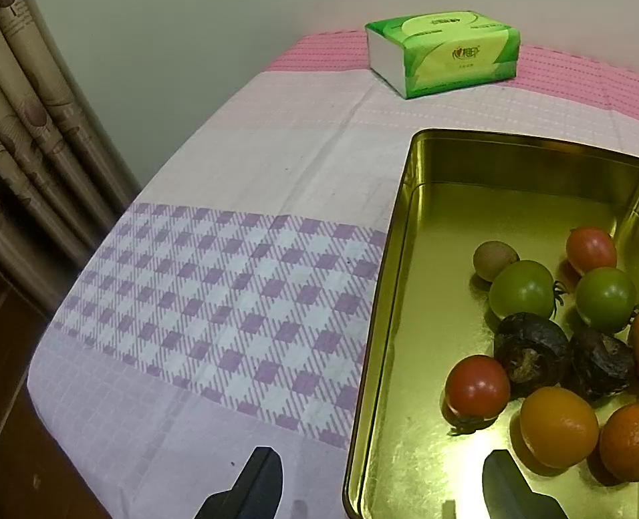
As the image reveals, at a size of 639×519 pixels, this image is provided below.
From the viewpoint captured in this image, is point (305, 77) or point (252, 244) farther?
point (305, 77)

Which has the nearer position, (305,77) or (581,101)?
(581,101)

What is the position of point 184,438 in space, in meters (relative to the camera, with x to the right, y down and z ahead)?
(-0.078, 0.095, 0.205)

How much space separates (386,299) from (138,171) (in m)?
1.060

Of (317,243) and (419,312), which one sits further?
(317,243)

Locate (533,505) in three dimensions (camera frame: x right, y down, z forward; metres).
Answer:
(0.048, 0.054, 0.071)

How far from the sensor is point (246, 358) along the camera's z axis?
22.9cm

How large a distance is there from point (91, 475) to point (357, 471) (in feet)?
0.587

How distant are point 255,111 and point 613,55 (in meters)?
0.447

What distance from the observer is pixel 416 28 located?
1.160 ft

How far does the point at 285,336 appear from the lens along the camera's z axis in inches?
9.09

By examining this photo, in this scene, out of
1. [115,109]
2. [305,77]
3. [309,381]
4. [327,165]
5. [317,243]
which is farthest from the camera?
[115,109]

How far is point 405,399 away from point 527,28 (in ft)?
1.641

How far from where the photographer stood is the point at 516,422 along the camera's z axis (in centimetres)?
16.9

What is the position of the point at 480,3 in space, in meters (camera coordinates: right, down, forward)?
(0.187, -0.350, 0.434)

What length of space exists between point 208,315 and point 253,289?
33 millimetres

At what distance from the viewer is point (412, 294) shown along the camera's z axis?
0.750ft

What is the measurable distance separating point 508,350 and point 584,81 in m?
0.393

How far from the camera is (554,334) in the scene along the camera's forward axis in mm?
158

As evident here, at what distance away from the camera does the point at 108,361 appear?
254 mm

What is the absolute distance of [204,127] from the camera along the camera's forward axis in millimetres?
428

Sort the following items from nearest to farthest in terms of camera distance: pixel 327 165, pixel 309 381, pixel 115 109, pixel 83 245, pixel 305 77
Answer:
pixel 309 381 < pixel 327 165 < pixel 305 77 < pixel 115 109 < pixel 83 245

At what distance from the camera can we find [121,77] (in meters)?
0.789
